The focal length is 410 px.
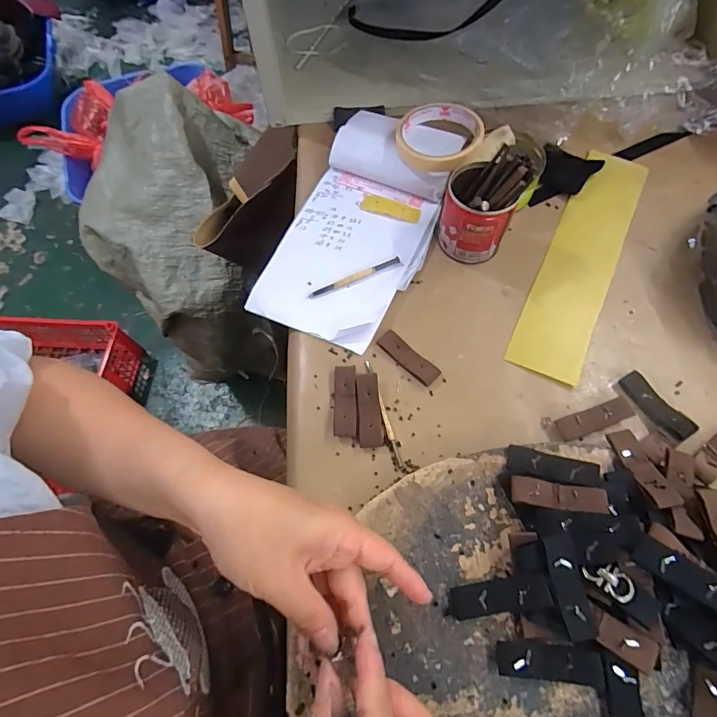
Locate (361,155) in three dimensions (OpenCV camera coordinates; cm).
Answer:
(0.3, -22.4, 45.3)

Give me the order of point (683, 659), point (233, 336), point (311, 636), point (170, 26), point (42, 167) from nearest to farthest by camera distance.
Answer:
point (311, 636)
point (683, 659)
point (233, 336)
point (42, 167)
point (170, 26)

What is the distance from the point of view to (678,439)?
0.332 metres

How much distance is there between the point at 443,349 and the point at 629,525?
0.187 metres

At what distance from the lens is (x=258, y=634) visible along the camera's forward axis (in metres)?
0.315

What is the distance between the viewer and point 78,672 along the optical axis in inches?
7.18

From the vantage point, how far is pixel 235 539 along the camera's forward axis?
0.717 feet

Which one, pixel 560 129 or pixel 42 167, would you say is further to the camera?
pixel 42 167

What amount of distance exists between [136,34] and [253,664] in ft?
9.254

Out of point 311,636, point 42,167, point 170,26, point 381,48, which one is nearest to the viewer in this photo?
point 311,636

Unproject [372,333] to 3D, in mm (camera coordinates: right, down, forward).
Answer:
(13, -23, 376)

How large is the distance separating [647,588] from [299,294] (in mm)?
349

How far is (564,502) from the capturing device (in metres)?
0.290

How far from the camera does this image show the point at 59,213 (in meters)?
1.491

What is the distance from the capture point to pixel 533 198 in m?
0.451

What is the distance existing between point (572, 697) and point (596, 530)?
0.102 meters

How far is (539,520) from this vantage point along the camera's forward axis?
0.289 meters

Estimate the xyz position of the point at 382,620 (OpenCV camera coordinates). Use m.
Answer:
(0.016, 0.176, 0.277)

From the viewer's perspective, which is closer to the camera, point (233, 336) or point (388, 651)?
point (388, 651)

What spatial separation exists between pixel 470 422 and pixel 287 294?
0.210 metres

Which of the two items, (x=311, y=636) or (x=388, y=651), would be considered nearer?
(x=311, y=636)

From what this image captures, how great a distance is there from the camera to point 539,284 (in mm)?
406

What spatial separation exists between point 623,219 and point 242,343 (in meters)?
0.714
